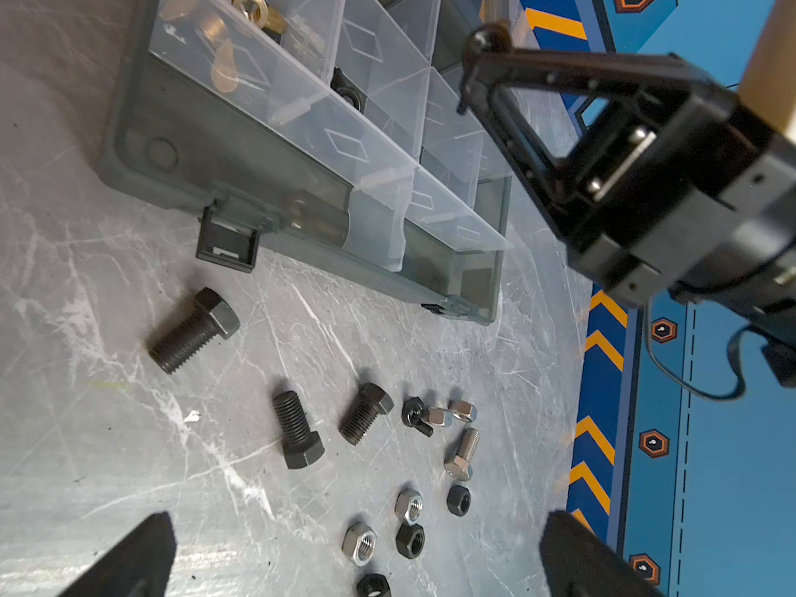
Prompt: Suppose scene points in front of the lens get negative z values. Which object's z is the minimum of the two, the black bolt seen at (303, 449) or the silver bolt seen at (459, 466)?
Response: the silver bolt

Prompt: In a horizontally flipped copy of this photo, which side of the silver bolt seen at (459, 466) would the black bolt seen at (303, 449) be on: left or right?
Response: right

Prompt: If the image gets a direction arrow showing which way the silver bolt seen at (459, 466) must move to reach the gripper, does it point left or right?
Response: left

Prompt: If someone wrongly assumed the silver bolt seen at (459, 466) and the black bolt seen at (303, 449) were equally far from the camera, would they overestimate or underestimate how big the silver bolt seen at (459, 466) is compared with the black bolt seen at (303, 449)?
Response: underestimate

